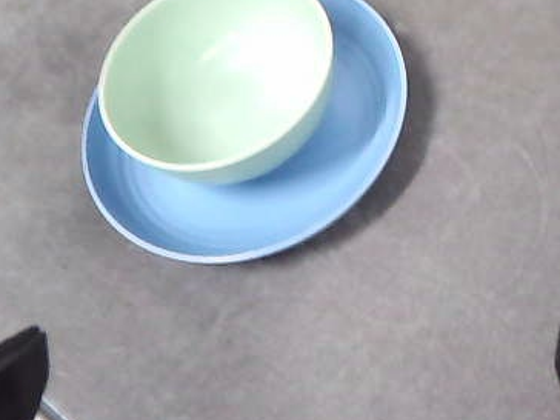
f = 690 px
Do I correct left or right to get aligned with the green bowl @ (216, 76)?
Going by the photo, left.
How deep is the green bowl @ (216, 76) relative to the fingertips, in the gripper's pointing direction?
The green bowl @ (216, 76): 0.327m.
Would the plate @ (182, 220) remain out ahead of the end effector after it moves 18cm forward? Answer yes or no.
yes
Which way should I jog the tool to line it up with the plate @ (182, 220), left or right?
Left.
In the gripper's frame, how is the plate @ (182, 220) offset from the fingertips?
Move 0.069m left, 0.094m down and 0.260m forward.
